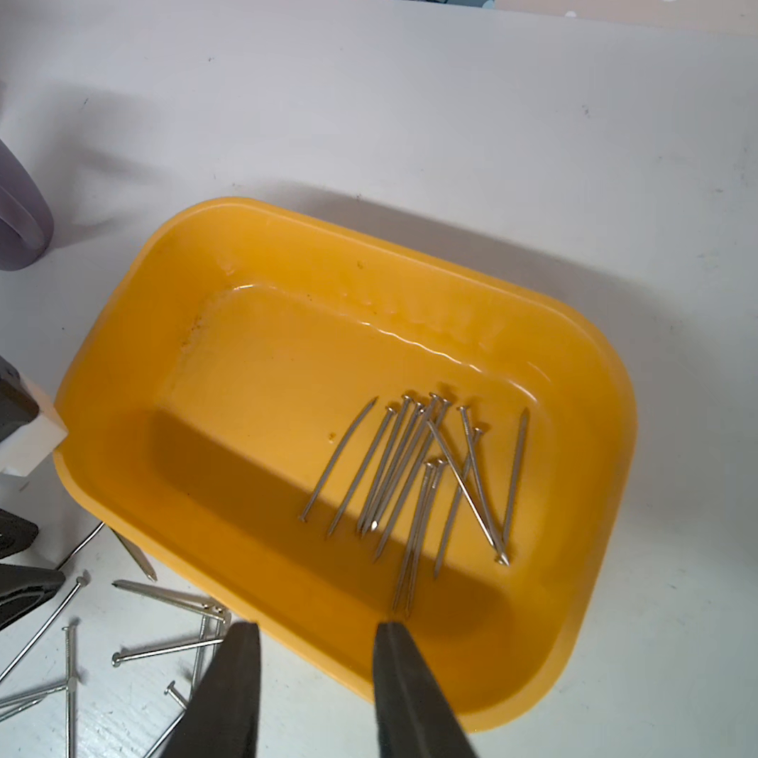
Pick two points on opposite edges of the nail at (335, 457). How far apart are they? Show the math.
Physical size ≈ 7.2 cm
Edges: (299, 519), (371, 399)
Apparent size = √((371 - 299)² + (519 - 399)²) = 140 px
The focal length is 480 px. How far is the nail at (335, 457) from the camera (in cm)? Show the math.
Depth = focal length × physical size / apparent size = 480 × 7.2 / 140 = 24.7 cm
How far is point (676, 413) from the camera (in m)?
0.241
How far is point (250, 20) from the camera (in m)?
0.398
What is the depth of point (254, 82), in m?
0.374
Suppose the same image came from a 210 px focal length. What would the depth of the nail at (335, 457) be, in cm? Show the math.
Depth = focal length × physical size / apparent size = 210 × 7.2 / 140 = 10.8 cm
